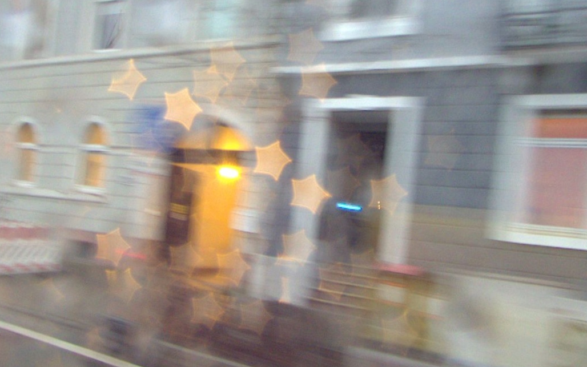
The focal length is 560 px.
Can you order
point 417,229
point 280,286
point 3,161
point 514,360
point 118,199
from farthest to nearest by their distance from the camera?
point 3,161 → point 118,199 → point 280,286 → point 417,229 → point 514,360

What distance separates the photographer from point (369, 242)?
12090mm

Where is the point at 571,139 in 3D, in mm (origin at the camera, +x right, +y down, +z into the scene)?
(4369, -643, 9884)

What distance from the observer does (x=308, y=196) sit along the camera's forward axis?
446 inches

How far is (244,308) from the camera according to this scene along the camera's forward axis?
733 cm

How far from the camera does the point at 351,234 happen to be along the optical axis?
40.5ft

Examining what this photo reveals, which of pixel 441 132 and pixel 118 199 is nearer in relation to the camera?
pixel 441 132

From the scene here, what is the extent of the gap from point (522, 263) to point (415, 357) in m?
3.81

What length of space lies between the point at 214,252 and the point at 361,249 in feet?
17.8

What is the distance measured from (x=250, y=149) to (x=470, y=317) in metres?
6.54

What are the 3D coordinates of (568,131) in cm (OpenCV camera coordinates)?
(434, -77, 994)

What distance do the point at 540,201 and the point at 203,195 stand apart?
8561mm

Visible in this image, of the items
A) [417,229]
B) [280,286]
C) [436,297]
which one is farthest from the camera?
[280,286]

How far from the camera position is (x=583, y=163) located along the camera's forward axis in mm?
9779

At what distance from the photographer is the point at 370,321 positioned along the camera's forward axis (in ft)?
33.3

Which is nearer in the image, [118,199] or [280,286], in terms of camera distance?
[280,286]

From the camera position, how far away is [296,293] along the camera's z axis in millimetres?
11118

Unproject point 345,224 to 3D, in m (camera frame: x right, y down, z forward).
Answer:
(1.09, 0.86, 12.42)

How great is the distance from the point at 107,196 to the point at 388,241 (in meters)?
6.95

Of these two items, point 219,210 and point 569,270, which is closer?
point 569,270

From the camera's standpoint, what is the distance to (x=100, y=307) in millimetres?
8408

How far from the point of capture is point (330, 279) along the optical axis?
11417 mm

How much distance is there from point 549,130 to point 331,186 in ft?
13.4
